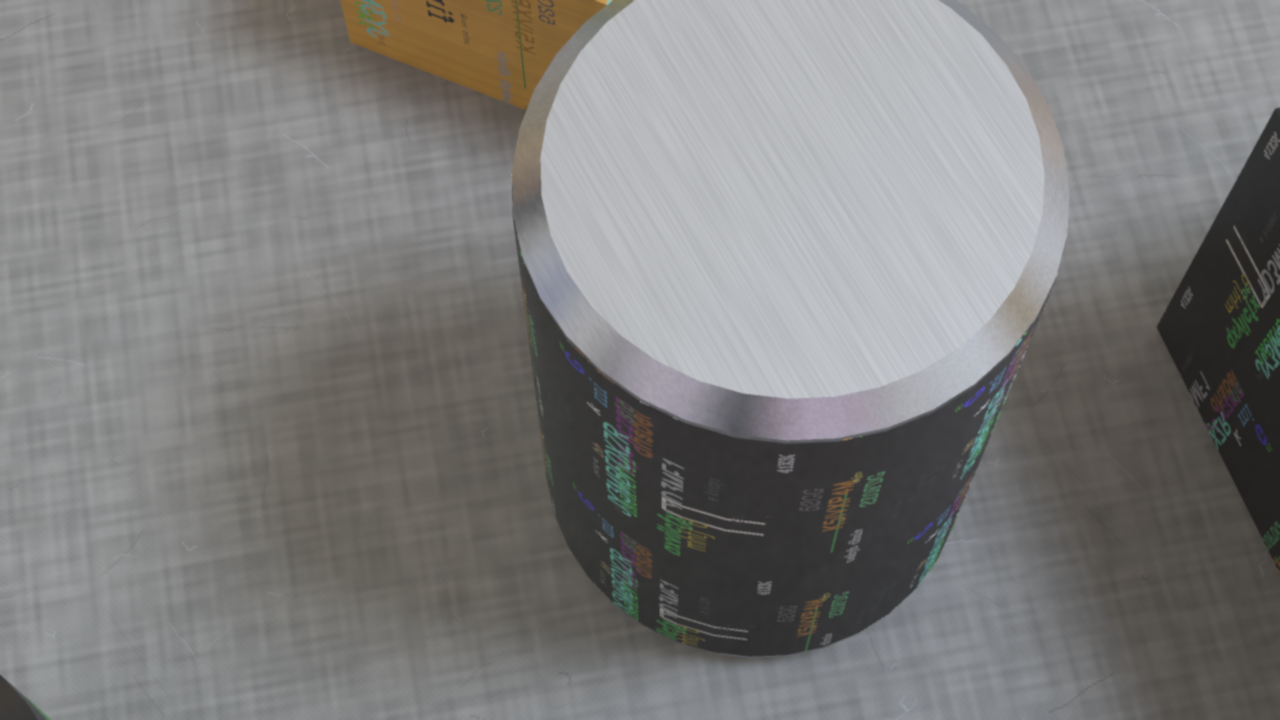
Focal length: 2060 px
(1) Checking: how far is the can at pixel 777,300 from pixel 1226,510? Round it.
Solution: 14cm
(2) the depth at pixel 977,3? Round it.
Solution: 41cm
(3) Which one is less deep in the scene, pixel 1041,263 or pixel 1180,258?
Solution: pixel 1041,263
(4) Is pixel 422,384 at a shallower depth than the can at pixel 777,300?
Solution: no
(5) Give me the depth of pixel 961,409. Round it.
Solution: 27cm
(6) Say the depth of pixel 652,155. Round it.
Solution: 27cm
